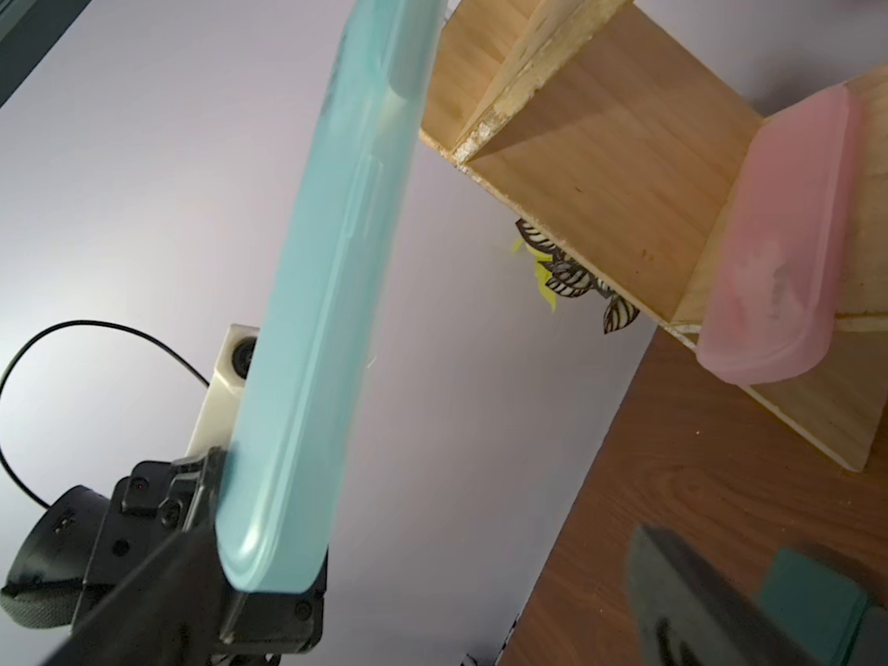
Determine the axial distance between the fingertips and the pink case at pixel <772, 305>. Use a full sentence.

The along-axis distance from the fingertips to the pink case at pixel <772, 305> works out to 0.199 meters.

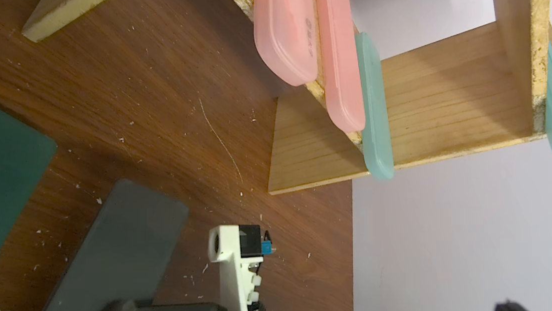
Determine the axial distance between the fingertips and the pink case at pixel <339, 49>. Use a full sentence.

The along-axis distance from the fingertips to the pink case at pixel <339, 49> works out to 0.320 meters.

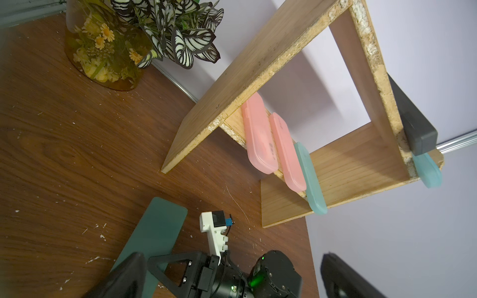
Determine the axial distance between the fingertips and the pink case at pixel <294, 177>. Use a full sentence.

The along-axis distance from the fingertips to the pink case at pixel <294, 177> works out to 0.254 meters.

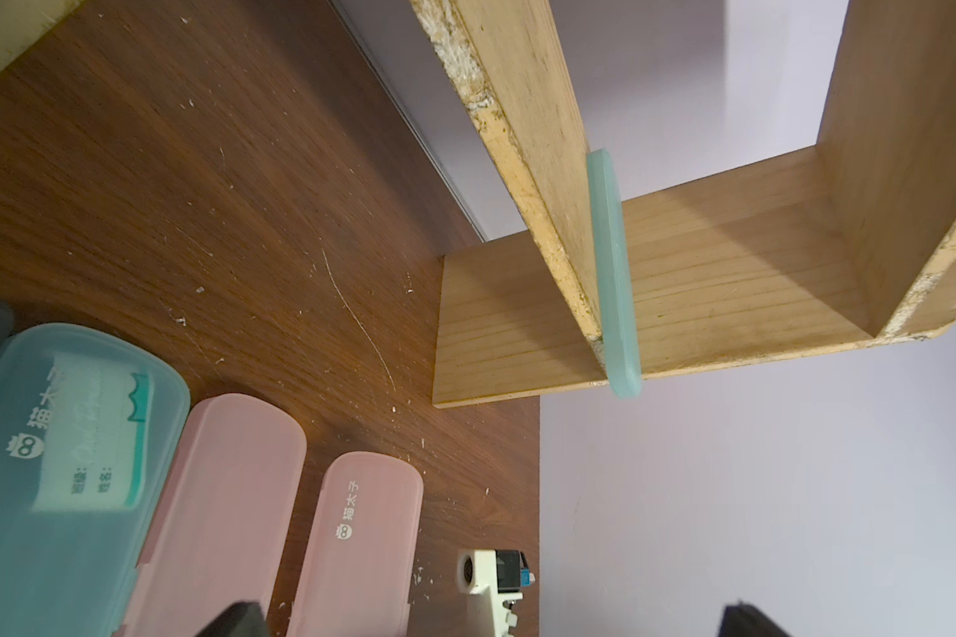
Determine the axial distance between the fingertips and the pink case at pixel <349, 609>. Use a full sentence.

The along-axis distance from the fingertips to the pink case at pixel <349, 609> works out to 0.135 meters.

